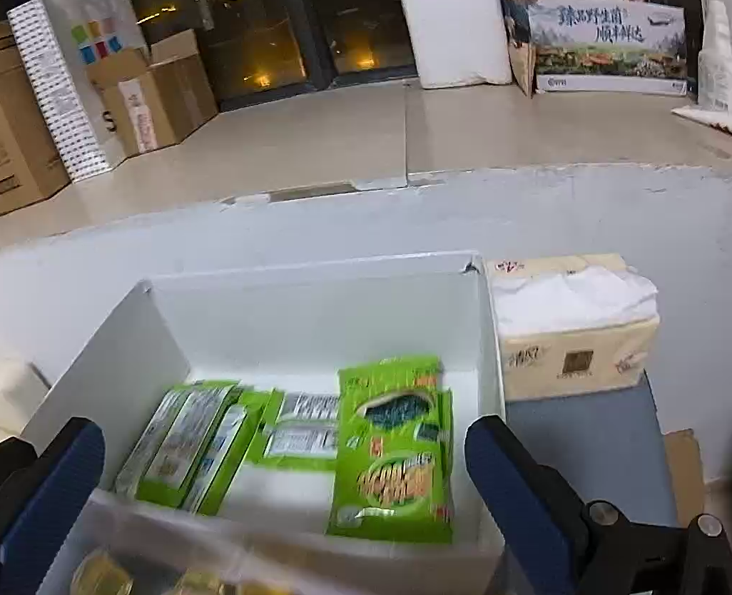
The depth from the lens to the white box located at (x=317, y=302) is 13.4 inches.
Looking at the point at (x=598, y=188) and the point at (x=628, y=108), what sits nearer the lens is the point at (x=598, y=188).
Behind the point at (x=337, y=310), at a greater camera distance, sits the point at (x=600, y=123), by 4.8 inches.
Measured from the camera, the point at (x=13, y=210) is 27.0 inches away.
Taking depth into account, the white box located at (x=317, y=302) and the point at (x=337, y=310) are 0.6 inches apart.
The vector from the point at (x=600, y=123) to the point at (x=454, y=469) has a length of 17.4 inches.
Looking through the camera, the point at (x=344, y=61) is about 33.4 inches away.
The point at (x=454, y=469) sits 11.3 inches from the camera.
